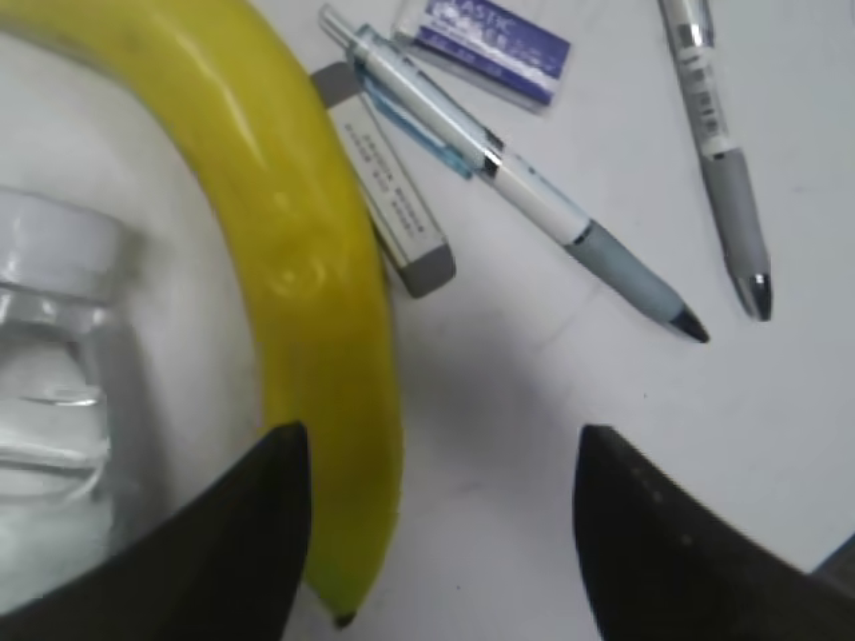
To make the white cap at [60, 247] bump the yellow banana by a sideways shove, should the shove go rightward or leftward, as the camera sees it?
rightward
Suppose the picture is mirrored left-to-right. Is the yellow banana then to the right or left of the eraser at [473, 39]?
right
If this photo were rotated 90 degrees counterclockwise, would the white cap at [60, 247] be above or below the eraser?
below
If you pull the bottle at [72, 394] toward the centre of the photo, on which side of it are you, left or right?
right
